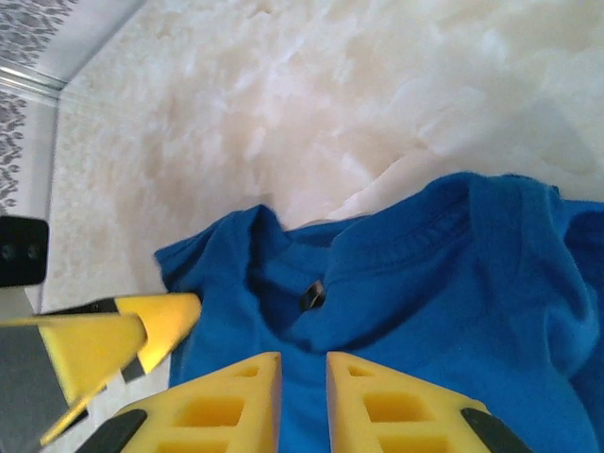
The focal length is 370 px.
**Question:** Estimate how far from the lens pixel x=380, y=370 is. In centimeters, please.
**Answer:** 7.9cm

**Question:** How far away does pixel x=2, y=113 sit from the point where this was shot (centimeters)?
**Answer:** 62.6cm

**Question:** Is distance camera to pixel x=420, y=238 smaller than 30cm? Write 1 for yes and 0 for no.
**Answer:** 1

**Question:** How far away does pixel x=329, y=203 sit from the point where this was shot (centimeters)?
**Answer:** 21.7cm

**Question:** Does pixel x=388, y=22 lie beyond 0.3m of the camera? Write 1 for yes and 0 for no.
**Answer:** 0

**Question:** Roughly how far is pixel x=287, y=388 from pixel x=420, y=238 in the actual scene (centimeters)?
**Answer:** 9.5cm

